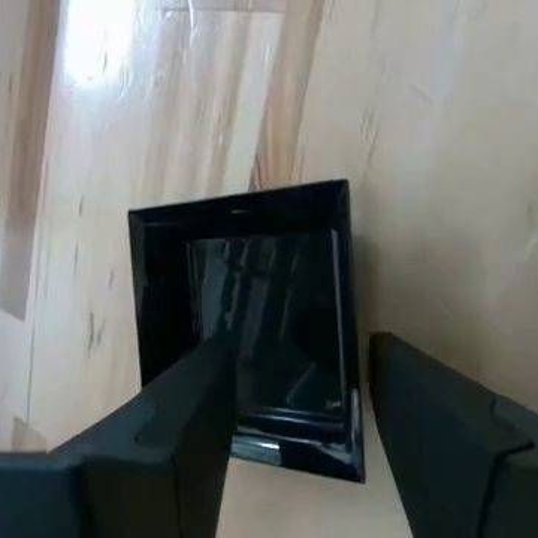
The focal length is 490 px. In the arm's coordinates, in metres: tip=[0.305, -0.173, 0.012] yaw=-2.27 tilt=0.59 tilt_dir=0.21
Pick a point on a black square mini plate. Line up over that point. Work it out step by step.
Black square mini plate: at (230, 323)
Where the gripper would land: (309, 357)
Offset right in the picture ≈ -0.019 m
Offset up in the picture ≈ 0.007 m
Picture right, in the arm's axes = (cos(yaw), sin(yaw)) = (cos(-2.27), sin(-2.27)) = (-0.644, -0.765)
Picture up, in the arm's axes = (-sin(yaw), cos(yaw)) = (0.765, -0.644)
Move = offset right × picture right + offset up × picture up = -0.019 × (-0.644, -0.765) + 0.007 × (0.765, -0.644) = (0.018, 0.010) m
New position = tip + move = (0.305, -0.173) + (0.018, 0.010) = (0.323, -0.163) m
Length of the move = √(0.018² + 0.010²) = 0.021 m
Lined up before the move (within 0.02 m)? 0.021 ≥ 0.02, so no
